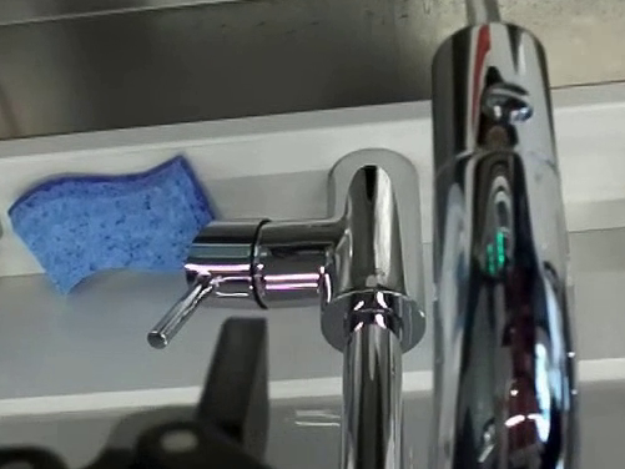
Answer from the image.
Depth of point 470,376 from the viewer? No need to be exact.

171 millimeters

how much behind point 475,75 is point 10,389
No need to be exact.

313 millimeters

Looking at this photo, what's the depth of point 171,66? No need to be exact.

612 millimeters

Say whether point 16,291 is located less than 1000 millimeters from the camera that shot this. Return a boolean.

true

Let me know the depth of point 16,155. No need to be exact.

531 millimeters

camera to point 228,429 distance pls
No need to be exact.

124 millimeters

